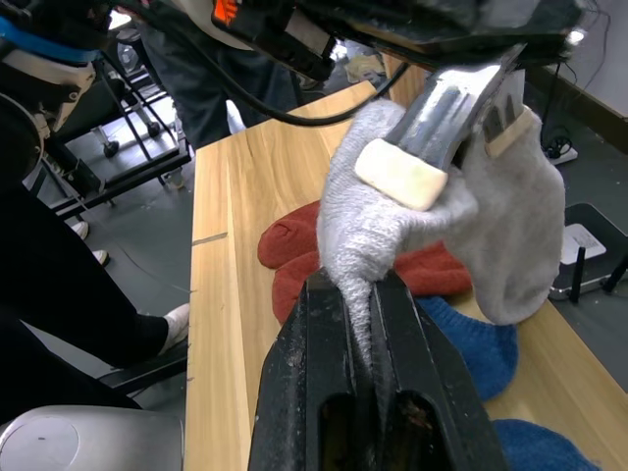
The spot at column 186, row 452 sits deeper in the scene than the clip seen at column 446, row 122, by 18.9cm.
Along the camera's viewing axis, the spot at column 533, row 319 is 26.1cm out.
The camera depth at the spot at column 494, row 355 is 24.4cm.
In the real scene, the clip seen at column 446, row 122 and the spot at column 485, row 82 are separated by 1.3cm, point to point.
The camera sees the spot at column 507, row 393 at a depth of 23.8cm.
